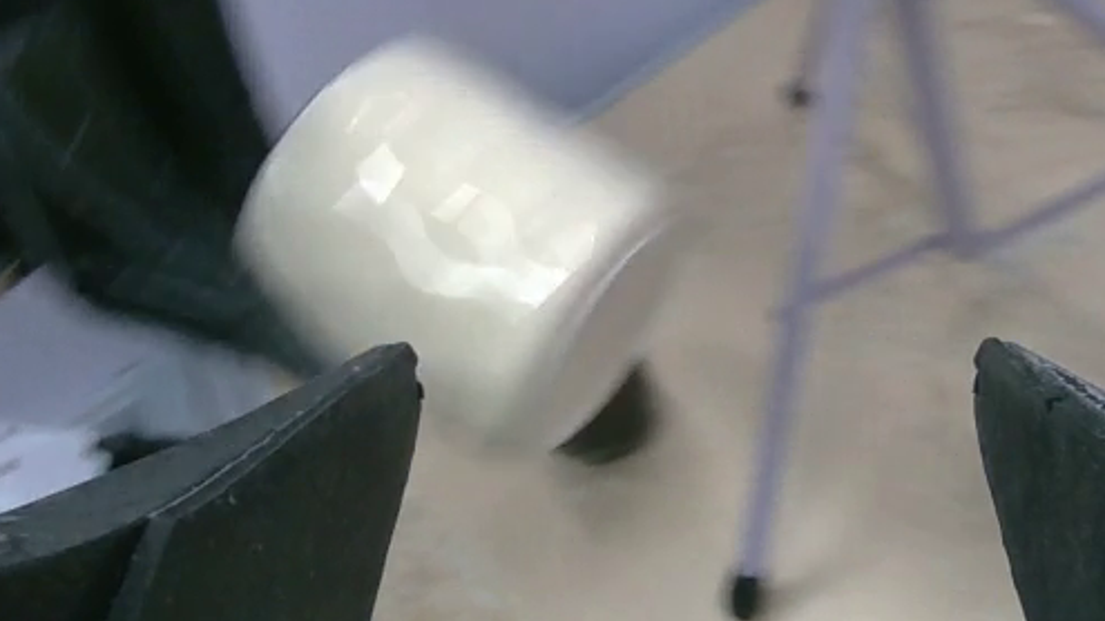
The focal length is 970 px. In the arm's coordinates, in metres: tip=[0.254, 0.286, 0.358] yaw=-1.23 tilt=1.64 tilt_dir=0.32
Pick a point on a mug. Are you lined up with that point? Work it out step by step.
Mug: pixel (449, 233)
Where the gripper would land if it went straight down: below the picture
Gap right in the picture ≈ -0.063 m
Gap up in the picture ≈ 0.077 m
Picture right, in the arm's axes = (cos(yaw), sin(yaw)) = (cos(-1.23), sin(-1.23)) = (0.334, -0.942)
Picture up, in the arm's axes = (-sin(yaw), cos(yaw)) = (0.942, 0.334)
Move = gap right · picture right + gap up · picture up = -0.063 · (0.334, -0.942) + 0.077 · (0.942, 0.334) = (0.051, 0.085) m
New position = tip + move = (0.254, 0.286) + (0.051, 0.085) = (0.305, 0.371) m
Distance to move = √(0.051² + 0.085²) = 0.099 m
Lined up (within 0.02 m)? 0.099 ≥ 0.02, so no
